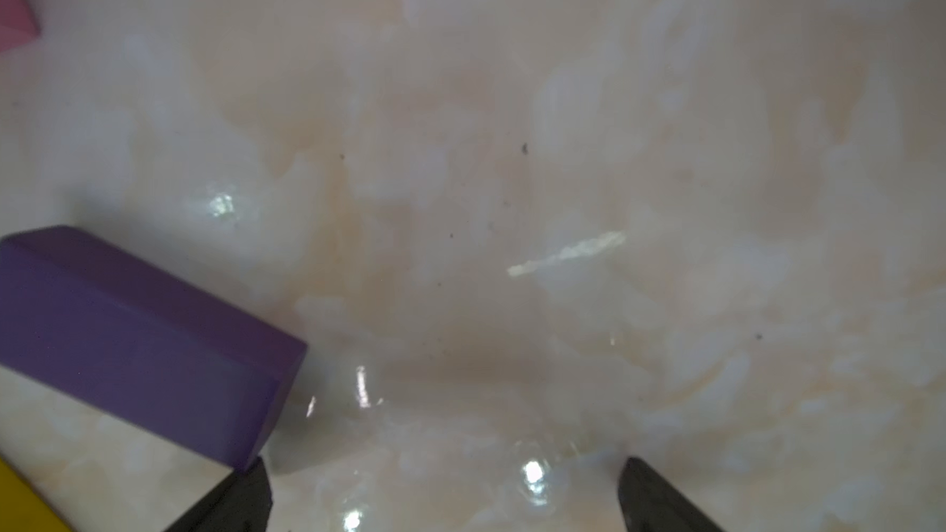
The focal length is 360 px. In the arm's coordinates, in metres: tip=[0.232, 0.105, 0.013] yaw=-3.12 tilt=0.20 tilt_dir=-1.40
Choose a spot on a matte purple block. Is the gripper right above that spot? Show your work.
Matte purple block: pixel (133, 333)
Where the gripper would land: (453, 474)
Error right in the picture ≈ -0.065 m
Error up in the picture ≈ 0.045 m
Picture right, in the arm's axes = (cos(yaw), sin(yaw)) = (cos(-3.12), sin(-3.12)) = (-1.000, -0.022)
Picture up, in the arm's axes = (-sin(yaw), cos(yaw)) = (0.022, -1.000)
Move = error right * picture right + error up * picture up = -0.065 * (-1.000, -0.022) + 0.045 * (0.022, -1.000) = (0.066, -0.044) m
Goal = tip + move = (0.232, 0.105) + (0.066, -0.044) = (0.298, 0.061) m
Length of the move = sqrt(0.066^2 + (-0.044)^2) = 0.079 m
Lined up (within 0.02 m)? 0.079 >= 0.02, so no
